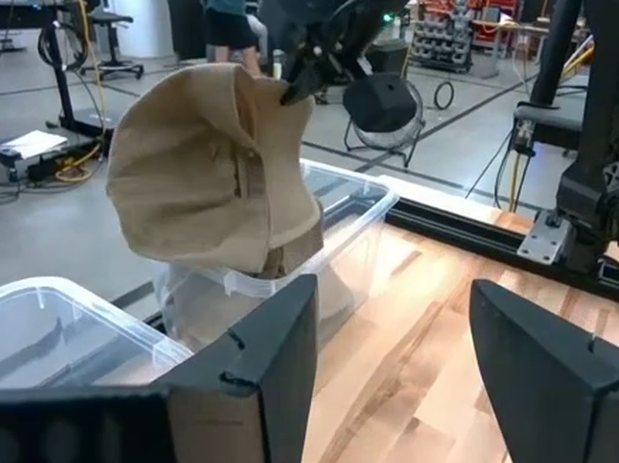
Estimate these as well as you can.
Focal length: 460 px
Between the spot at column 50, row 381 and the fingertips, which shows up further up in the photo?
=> The fingertips are further up in the photo.
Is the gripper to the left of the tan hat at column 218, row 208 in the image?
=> nope
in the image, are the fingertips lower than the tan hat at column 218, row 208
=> Yep.
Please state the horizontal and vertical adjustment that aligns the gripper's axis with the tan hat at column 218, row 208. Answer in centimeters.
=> The sideways and vertical offset from the gripper's axis to the tan hat at column 218, row 208 is 14.4 centimetres left and 8.3 centimetres down.
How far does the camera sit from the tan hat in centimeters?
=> In this image, the depth of the tan hat is roughly 43.0 centimetres.
